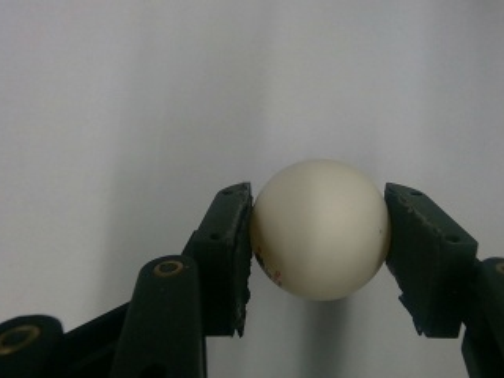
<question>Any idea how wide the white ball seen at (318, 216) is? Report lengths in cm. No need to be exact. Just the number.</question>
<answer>3</answer>
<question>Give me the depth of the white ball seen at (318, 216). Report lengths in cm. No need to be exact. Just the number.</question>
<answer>8</answer>
